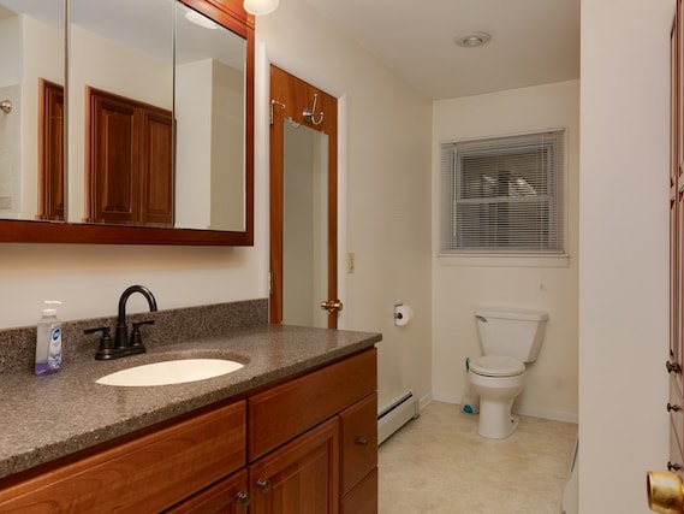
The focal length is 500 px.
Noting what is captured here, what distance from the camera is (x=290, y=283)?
89.8 inches

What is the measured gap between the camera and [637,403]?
1884mm

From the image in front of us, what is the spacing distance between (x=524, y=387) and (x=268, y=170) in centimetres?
251

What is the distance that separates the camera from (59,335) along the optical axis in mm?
1227

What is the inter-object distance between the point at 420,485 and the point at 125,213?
1.94 meters

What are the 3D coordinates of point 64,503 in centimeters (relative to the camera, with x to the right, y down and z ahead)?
(-45, 40, 80)

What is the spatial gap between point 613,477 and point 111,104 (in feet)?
7.13

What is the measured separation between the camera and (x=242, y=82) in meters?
1.91

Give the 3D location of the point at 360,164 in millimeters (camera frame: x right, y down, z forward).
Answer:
(100, -521, 2845)

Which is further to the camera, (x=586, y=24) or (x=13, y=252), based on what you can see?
(x=586, y=24)

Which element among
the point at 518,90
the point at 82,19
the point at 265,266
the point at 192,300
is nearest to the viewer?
the point at 82,19

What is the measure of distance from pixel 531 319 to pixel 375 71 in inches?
75.6

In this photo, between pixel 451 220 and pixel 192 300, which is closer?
pixel 192 300

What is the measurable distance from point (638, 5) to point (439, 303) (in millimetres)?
2424

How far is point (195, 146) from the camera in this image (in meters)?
1.72

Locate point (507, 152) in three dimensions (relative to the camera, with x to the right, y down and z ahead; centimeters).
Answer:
(119, -75, 367)

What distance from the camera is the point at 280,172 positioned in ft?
7.22

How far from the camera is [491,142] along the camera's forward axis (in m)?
3.71

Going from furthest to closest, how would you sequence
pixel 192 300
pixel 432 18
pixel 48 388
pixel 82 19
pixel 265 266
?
pixel 432 18 > pixel 265 266 > pixel 192 300 > pixel 82 19 > pixel 48 388

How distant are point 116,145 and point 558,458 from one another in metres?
2.77

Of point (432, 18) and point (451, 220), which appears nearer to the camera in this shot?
point (432, 18)

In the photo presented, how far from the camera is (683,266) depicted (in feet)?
3.94

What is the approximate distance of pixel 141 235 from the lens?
1510 mm
